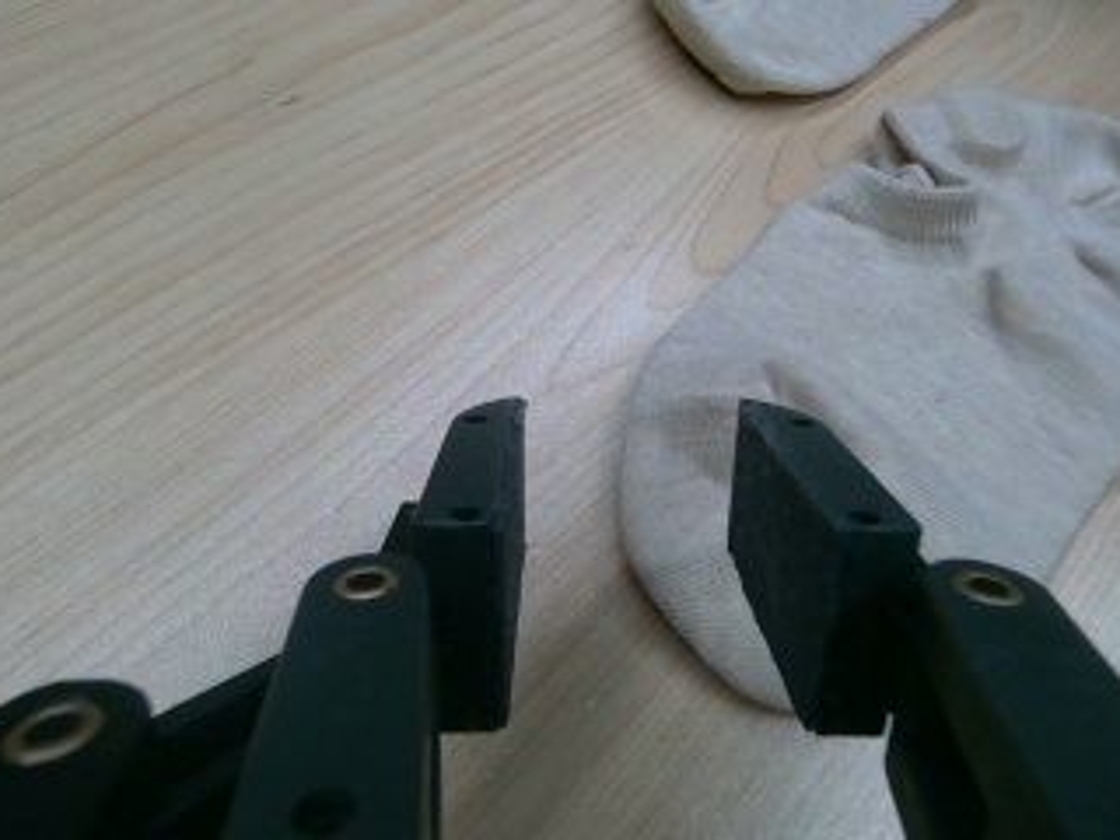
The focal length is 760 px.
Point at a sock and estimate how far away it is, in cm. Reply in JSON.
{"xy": [957, 306], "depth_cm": 16.3}
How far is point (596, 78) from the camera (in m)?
0.205
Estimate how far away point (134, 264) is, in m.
0.161
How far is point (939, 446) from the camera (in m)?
0.146
